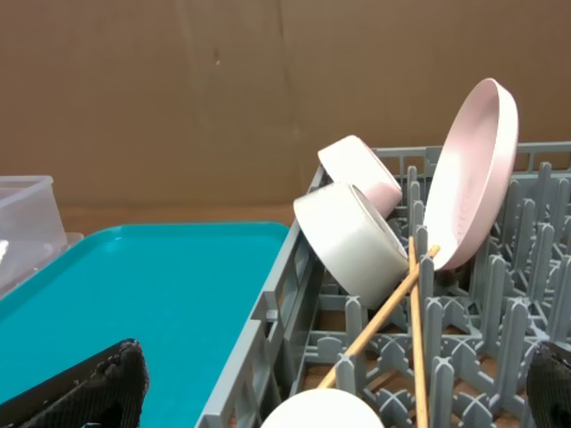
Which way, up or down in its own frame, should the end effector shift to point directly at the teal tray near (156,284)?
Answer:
down
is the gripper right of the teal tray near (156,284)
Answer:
yes
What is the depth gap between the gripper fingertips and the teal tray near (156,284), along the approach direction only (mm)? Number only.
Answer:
317
